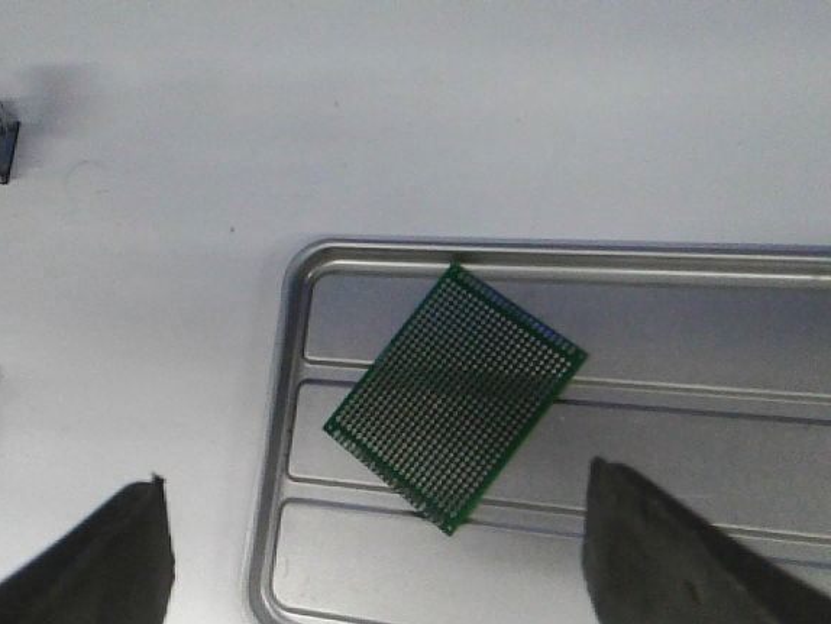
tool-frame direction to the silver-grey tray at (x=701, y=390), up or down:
down
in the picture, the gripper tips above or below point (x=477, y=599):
above
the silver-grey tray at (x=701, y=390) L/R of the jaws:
right
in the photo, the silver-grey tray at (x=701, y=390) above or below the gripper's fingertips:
above
